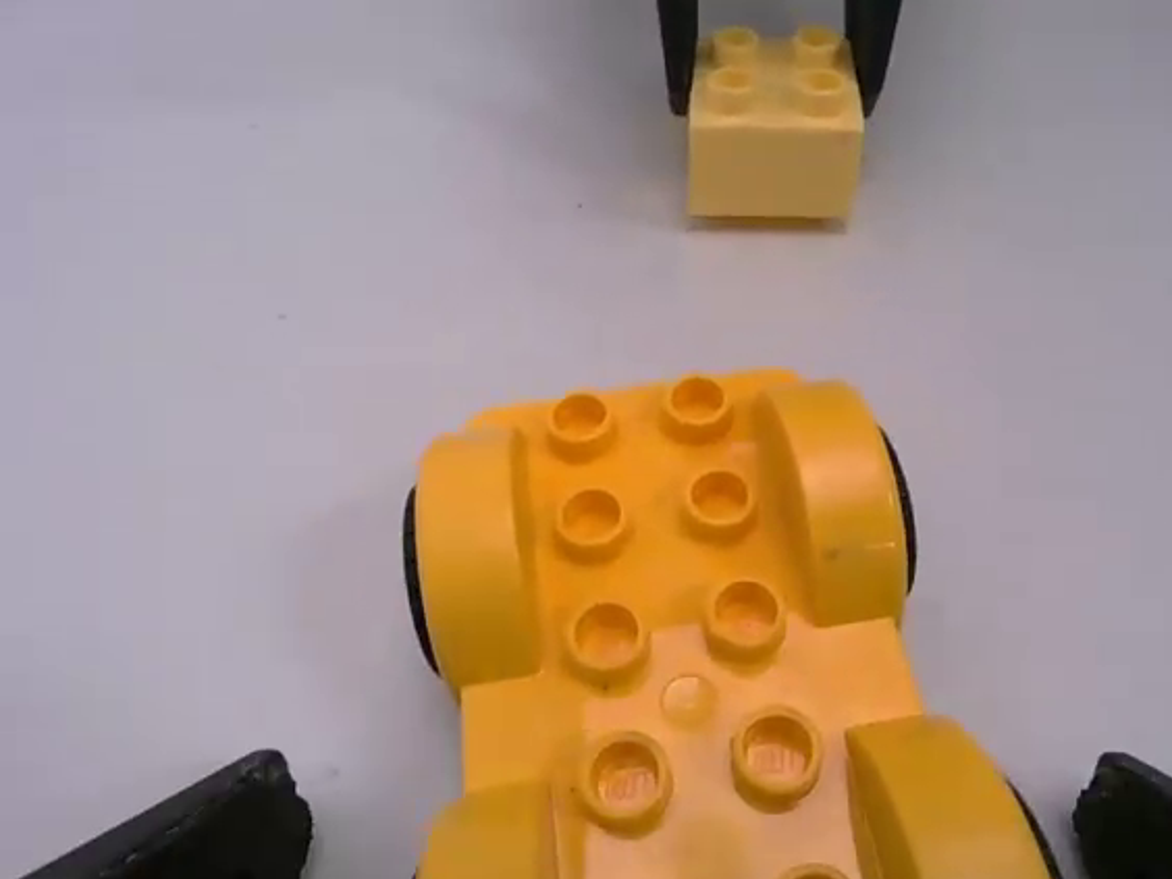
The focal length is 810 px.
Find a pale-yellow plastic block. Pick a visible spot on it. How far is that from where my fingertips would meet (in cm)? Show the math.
Where the fingertips would meet: at (686, 801), depth ~ 9.5 cm
Pale-yellow plastic block: at (774, 104), depth ~ 15.3 cm
Ahead = object depth - fingertip depth = 15.3 - 9.5 = 5.8 cm
Right of the fingertips ~ 1.7 cm
Down from the fingertips ~ -11.1 cm
Straight-line distance = sqrt(ahead**2 + right**2 + down**2) = sqrt(5.8**2 + 1.7**2 + (-11.1)**2) = 12.6 cm
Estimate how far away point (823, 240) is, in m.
0.165
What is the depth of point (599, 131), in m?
0.189
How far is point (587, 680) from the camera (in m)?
0.090
